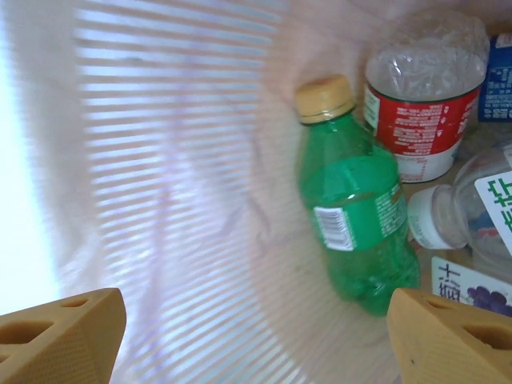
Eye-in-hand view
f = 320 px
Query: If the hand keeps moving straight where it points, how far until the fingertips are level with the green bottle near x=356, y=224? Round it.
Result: 3 inches
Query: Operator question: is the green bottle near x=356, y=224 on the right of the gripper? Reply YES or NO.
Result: YES
